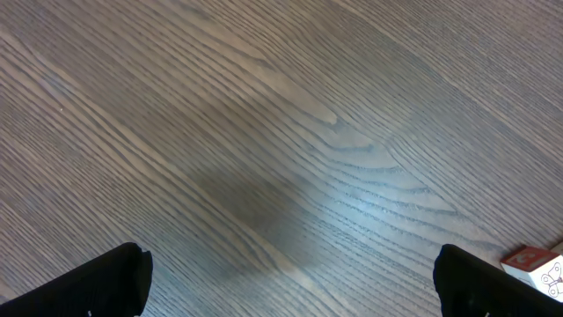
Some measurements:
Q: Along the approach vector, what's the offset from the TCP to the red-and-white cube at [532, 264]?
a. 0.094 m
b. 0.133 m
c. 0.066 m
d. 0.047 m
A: a.
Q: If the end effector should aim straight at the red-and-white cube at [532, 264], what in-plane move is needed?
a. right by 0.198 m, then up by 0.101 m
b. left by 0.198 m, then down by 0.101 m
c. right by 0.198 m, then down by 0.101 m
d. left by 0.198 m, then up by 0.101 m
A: c.
